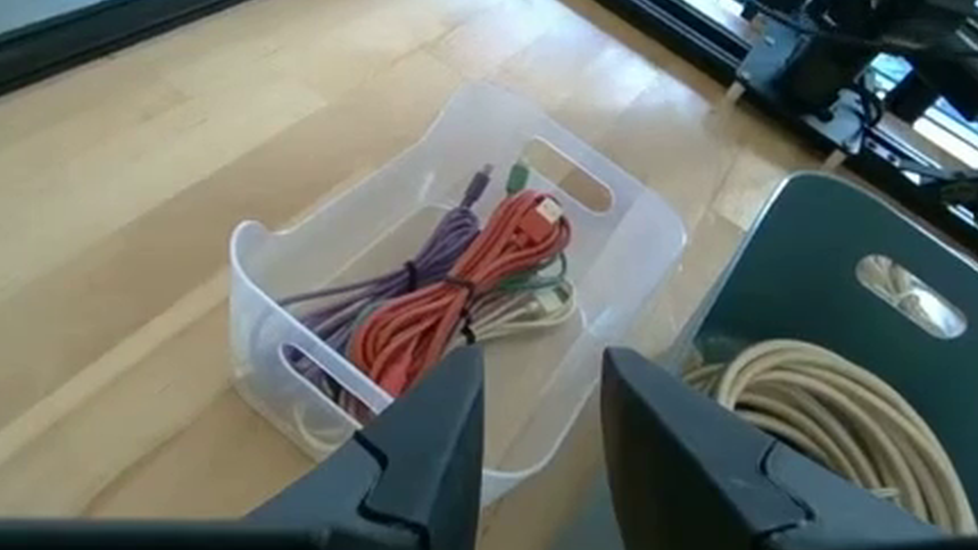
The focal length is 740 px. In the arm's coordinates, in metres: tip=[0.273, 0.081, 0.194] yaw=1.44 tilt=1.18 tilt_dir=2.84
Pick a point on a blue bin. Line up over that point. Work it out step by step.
Blue bin: pixel (920, 326)
Going straight down, the gripper lands: below the picture
Offset right in the picture: about 0.287 m
Offset up in the picture: about 0.183 m
Picture right, in the arm's axes = (cos(yaw), sin(yaw)) = (cos(1.44), sin(1.44)) = (0.130, 0.991)
Picture up, in the arm's axes = (-sin(yaw), cos(yaw)) = (-0.991, 0.130)
Move = offset right * picture right + offset up * picture up = 0.287 * (0.130, 0.991) + 0.183 * (-0.991, 0.130) = (-0.144, 0.308) m
Target = tip + move = (0.273, 0.081) + (-0.144, 0.308) = (0.129, 0.389) m
Length of the move = sqrt((-0.144)^2 + 0.308^2) = 0.340 m
Lined up already (within 0.02 m)? 0.340 >= 0.02, so no
